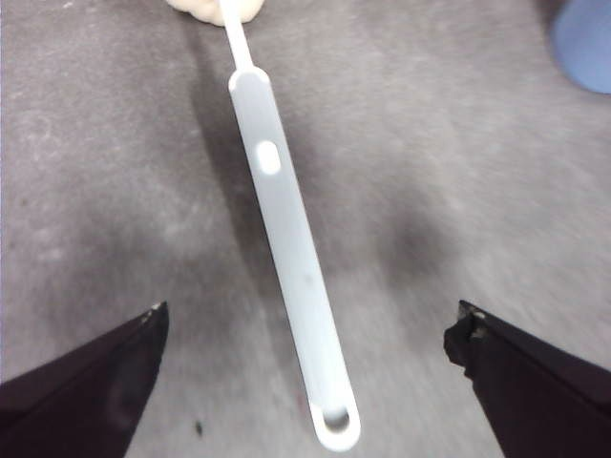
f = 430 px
Check whether the distance from the camera to the spot at pixel (64, 428) exceeds 19 centimetres. (Y/N)
=> N.
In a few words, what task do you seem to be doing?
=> Reaching for a long-handled tool
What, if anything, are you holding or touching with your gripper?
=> Your gripper isn't holding or touching anything.
Range to the grey handle near (291, 249), in centimeters? Round it. Say it as you would aloud.
=> Nineteen centimetres.
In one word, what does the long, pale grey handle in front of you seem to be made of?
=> Plastic
